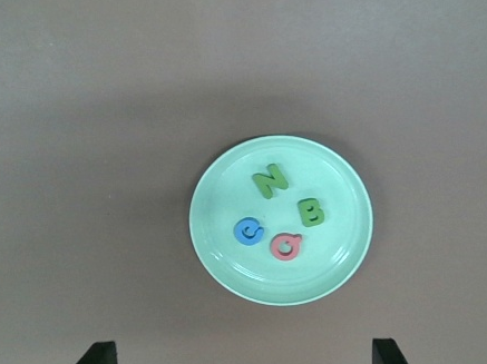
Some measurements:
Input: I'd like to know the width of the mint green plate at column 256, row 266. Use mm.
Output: around 198 mm
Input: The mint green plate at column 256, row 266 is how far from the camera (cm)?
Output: around 50.6 cm
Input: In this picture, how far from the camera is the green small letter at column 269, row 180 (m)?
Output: around 0.475 m
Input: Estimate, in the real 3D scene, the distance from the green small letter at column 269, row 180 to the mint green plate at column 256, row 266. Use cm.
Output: around 10.6 cm
